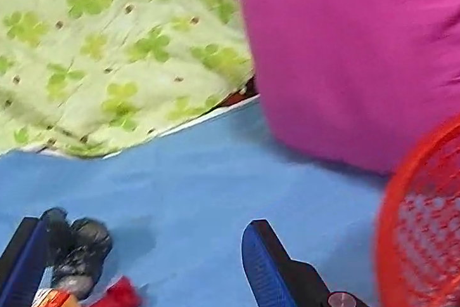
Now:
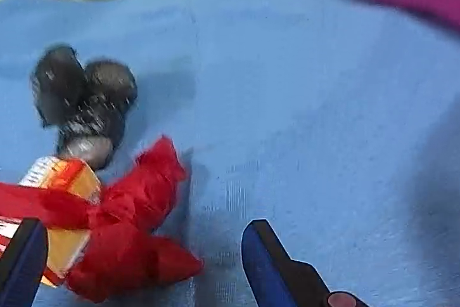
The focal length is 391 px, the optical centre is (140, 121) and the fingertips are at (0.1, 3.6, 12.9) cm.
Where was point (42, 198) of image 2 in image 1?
out of view
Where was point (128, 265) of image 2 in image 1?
out of view
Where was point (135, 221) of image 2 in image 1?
out of view
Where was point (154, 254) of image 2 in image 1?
out of view
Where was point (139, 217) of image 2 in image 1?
out of view
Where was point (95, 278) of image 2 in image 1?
out of view
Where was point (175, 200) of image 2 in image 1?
out of view
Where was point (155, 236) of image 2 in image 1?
out of view
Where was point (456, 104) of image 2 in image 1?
[350, 239]
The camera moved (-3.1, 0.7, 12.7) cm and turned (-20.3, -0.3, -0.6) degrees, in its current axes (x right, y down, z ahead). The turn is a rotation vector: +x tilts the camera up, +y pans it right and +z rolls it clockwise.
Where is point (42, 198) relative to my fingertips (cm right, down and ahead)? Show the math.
In image 1: out of view, so can't triangulate
Estimated depth ≈ 23.4 cm
Right of the camera ≈ -6.1 cm
Down from the camera ≈ 4.8 cm
Offset = (right, down, depth) - fingertips = (-6.1, 4.8, 23.4) - (0.1, 3.6, 12.9) = (-6.2, 1.2, 10.5) cm
Would the fingertips close on that exact spot? no
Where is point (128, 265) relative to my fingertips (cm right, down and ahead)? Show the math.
In image 1: out of view, so can't triangulate
Estimated depth ≈ 20.9 cm
Right of the camera ≈ -0.7 cm
Down from the camera ≈ 8.1 cm
Offset = (right, down, depth) - fingertips = (-0.7, 8.1, 20.9) - (0.1, 3.6, 12.9) = (-0.8, 4.5, 8.0) cm
Would the fingertips close on that exact spot? no
